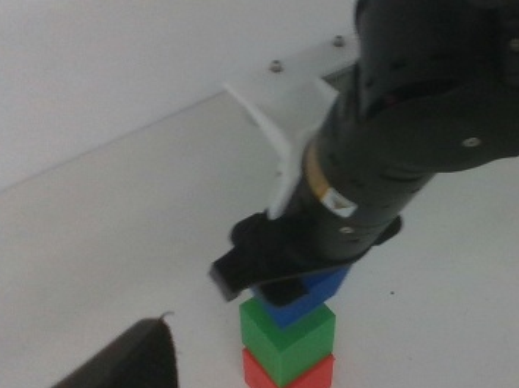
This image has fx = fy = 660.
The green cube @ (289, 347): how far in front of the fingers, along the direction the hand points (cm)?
28.0 centimeters
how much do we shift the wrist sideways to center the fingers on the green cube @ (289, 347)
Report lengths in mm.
48 millimeters left
